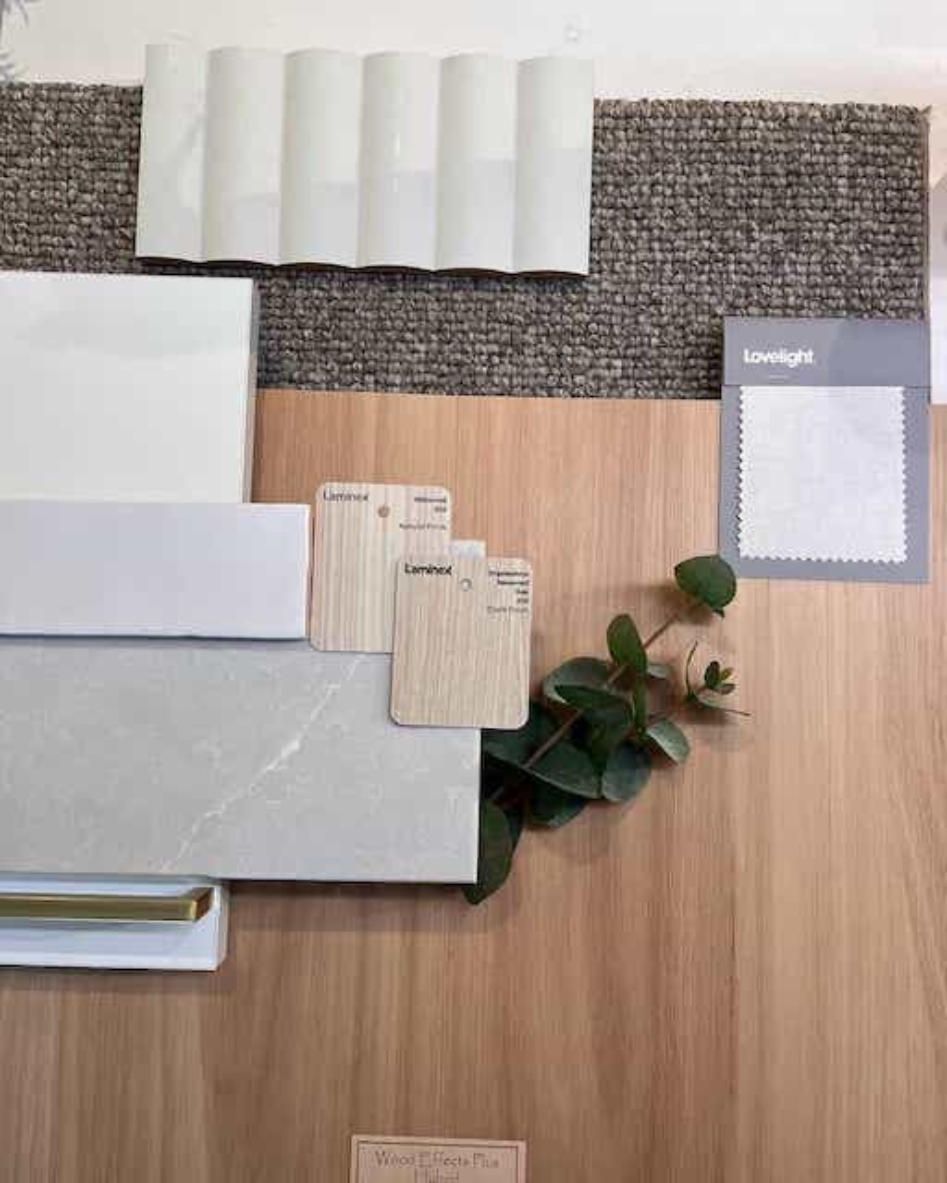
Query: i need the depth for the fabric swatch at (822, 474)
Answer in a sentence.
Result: The camera is 82.4 centimeters from the fabric swatch at (822, 474).
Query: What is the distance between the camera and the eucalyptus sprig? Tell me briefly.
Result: 79.4 centimeters, roughly.
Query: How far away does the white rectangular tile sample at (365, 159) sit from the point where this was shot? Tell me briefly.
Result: 87.0 centimeters or so.
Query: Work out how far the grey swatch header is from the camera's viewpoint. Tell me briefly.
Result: Roughly 82.9 centimeters.
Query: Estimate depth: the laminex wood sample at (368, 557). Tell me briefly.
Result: Depth: 78.2 centimeters.
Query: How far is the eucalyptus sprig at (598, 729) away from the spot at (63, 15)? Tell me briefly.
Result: Straight line: 44.1 centimeters.
